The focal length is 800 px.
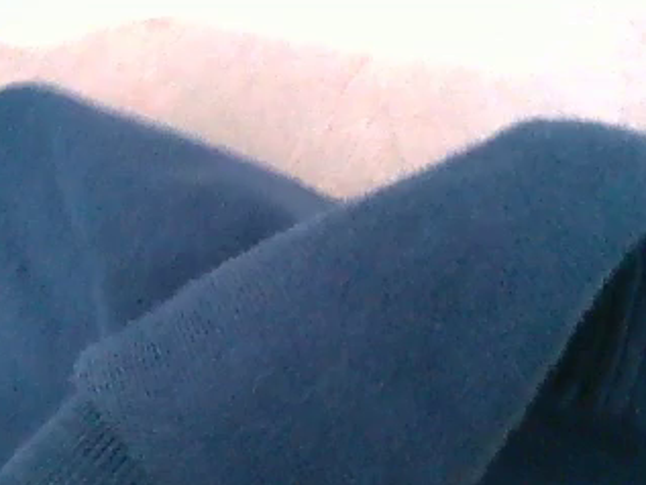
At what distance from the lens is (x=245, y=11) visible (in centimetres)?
17.7

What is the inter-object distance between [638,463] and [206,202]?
0.08 metres

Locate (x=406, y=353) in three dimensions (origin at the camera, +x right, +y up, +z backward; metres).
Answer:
(0.008, -0.010, -0.074)

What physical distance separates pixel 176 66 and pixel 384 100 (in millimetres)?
50

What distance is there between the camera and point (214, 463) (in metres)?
0.07

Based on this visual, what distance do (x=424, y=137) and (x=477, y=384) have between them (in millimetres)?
91

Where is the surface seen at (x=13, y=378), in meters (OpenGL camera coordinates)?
(-0.059, -0.026, -0.145)

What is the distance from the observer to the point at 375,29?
166 mm

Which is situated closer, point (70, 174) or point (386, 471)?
point (386, 471)

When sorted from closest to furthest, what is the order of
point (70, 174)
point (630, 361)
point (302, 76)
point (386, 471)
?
1. point (386, 471)
2. point (630, 361)
3. point (70, 174)
4. point (302, 76)

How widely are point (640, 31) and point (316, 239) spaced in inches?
3.74

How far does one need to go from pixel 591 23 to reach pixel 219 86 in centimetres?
7.5

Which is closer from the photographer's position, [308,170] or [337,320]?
[337,320]

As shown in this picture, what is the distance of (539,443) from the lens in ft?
0.40

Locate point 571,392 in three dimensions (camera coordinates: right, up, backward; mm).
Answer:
(36, -22, -119)

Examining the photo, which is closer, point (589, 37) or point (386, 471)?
point (386, 471)

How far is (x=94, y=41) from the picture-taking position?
0.622 ft

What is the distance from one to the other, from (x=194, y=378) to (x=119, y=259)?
0.208 feet

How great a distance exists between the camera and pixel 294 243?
0.08 metres

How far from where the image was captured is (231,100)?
174 millimetres

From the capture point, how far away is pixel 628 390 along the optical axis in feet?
0.38

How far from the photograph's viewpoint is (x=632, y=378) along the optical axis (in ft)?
0.38

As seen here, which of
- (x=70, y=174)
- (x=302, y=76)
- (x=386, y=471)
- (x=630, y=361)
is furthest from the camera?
(x=302, y=76)
